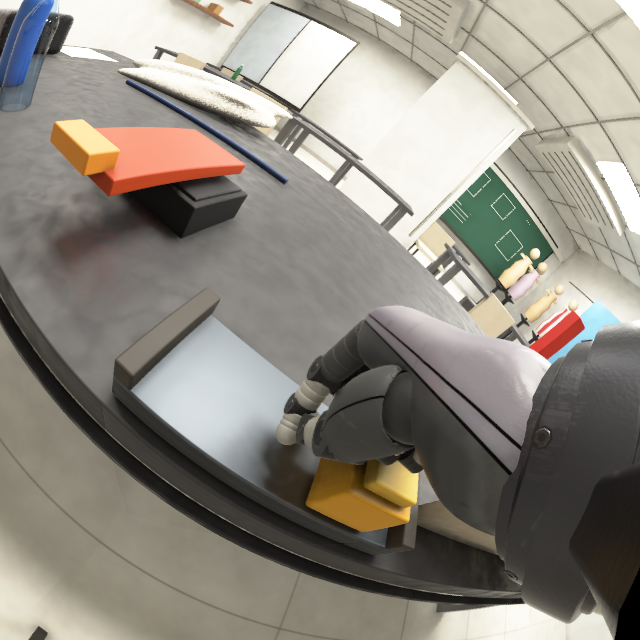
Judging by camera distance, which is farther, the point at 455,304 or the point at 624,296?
the point at 624,296

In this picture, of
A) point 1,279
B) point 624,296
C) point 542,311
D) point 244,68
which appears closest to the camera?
point 1,279

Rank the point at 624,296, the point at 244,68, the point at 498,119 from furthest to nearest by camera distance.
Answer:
the point at 244,68
the point at 624,296
the point at 498,119

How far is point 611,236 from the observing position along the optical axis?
3.032 metres

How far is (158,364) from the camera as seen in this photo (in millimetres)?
148

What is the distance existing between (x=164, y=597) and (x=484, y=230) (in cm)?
721.6

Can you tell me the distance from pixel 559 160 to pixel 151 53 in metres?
6.818

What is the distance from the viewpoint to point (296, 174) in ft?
2.311

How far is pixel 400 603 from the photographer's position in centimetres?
74.9

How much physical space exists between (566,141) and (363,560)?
474.9 cm

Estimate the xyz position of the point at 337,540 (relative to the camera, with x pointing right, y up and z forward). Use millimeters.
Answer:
(12, -153, 157)

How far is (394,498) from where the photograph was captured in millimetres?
130

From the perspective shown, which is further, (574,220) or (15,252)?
(574,220)

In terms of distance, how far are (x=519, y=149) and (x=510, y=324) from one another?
454.1cm

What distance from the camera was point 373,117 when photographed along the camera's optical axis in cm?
517.5

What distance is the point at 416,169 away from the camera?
3.307 meters

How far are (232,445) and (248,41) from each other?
688.3 centimetres

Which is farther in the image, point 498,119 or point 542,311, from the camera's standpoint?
point 542,311

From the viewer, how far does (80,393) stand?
0.135 metres

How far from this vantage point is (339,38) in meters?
3.410

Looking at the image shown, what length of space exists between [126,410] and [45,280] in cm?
11.7

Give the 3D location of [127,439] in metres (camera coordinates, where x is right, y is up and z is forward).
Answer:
(-0.122, -0.076, 0.141)

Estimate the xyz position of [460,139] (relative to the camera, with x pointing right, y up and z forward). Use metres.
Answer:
(1.858, 2.387, 2.923)
